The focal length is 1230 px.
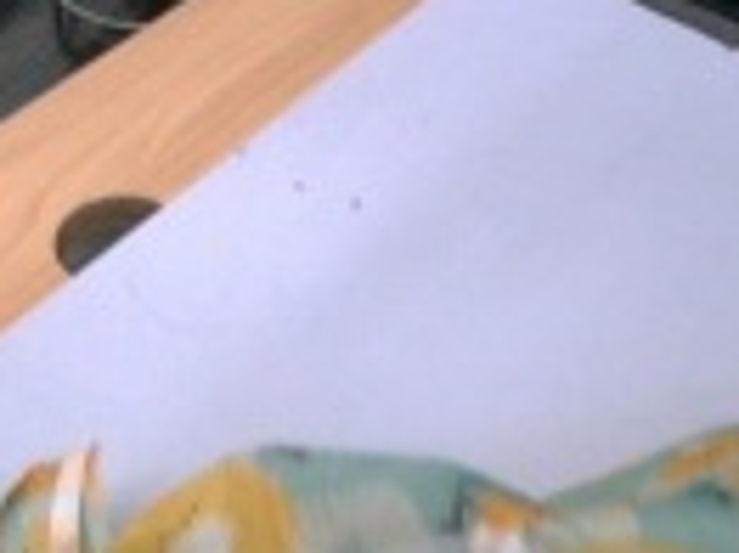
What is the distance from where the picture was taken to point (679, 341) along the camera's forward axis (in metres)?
0.436

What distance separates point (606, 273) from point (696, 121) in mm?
101

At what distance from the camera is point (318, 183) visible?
0.482 meters

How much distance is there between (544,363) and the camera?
0.426 metres

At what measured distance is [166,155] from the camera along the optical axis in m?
0.517

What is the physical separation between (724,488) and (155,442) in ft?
0.689

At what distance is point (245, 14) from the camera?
1.920 feet

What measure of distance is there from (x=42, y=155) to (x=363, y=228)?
14.3cm

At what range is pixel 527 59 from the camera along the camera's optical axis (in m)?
0.540

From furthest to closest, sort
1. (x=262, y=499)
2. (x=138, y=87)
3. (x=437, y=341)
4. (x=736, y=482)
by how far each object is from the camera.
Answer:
(x=138, y=87), (x=437, y=341), (x=262, y=499), (x=736, y=482)

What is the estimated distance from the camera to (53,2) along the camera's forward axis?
1.583m

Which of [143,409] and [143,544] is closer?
[143,544]

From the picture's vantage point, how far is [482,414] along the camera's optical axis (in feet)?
1.349

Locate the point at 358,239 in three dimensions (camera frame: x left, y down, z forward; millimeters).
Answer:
(3, -13, 463)

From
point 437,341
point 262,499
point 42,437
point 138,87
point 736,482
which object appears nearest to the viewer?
point 736,482

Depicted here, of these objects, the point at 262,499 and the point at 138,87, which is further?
the point at 138,87

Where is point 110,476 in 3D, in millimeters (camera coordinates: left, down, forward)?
(80, 63, 383)

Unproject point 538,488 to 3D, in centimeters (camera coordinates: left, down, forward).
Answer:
(-5.5, 6.9, 39.2)

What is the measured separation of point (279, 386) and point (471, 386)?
6.5cm

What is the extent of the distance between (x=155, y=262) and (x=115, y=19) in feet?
3.867

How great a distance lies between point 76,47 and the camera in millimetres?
1530

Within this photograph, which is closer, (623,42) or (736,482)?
(736,482)

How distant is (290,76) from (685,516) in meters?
0.366
